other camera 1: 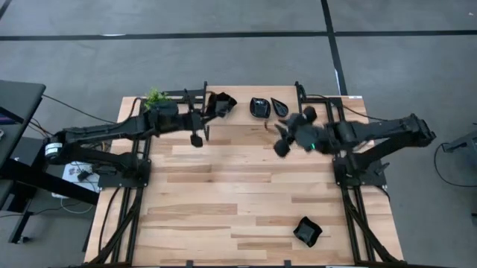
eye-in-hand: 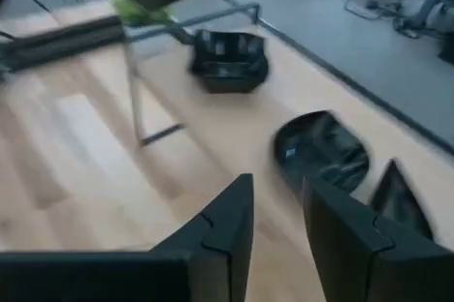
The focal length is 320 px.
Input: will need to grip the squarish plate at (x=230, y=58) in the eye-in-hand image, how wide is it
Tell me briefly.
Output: About 8.5 centimeters, judging by the image.
